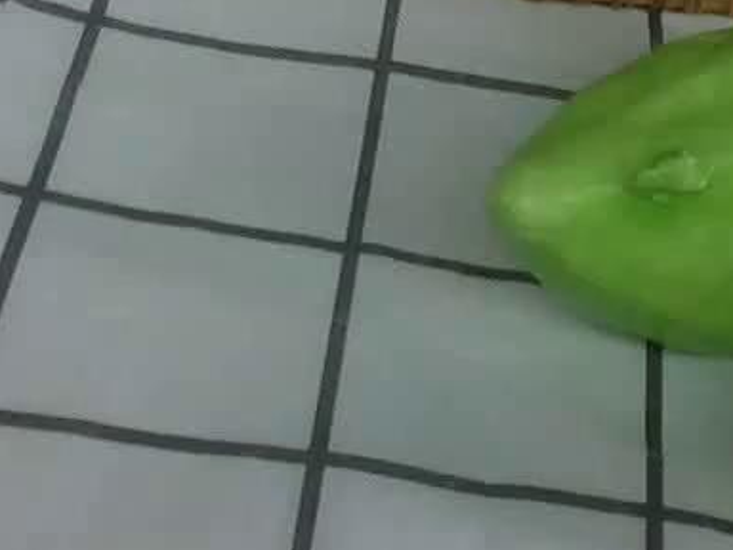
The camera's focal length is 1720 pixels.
Operator: Tell me how far into the scene the spot at <140, 237> sits, measured from the camera. I need it in millimetres. Return JSON.
Robot: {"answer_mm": 252}
Operator: For this image, determine the depth of the spot at <104, 516>. I need it in millimetres. Return JSON.
Robot: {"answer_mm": 223}
Operator: Can you tell how far the spot at <596, 522> is from the camera? I need it in millimetres. Return JSON.
Robot: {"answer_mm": 232}
Operator: Depth to the spot at <724, 398>, please. I need it in millimetres. Return JSON.
Robot: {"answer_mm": 249}
